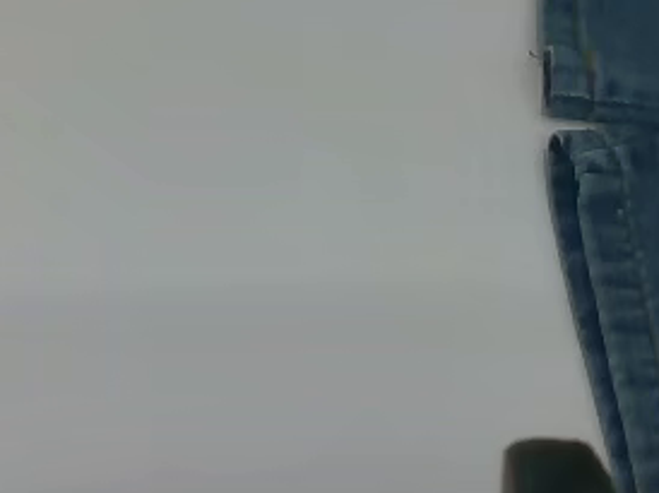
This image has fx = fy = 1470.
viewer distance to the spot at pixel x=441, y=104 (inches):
21.9
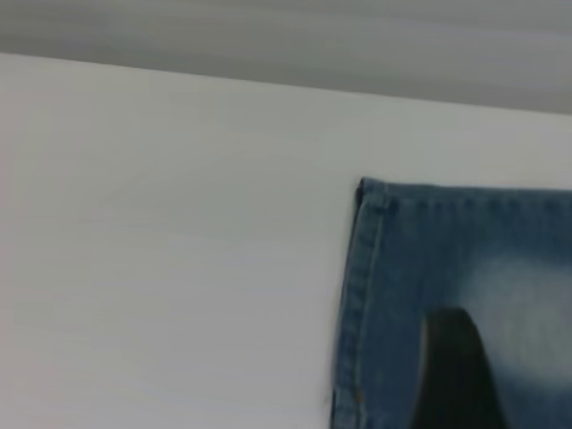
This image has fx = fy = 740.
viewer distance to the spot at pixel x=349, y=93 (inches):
24.0
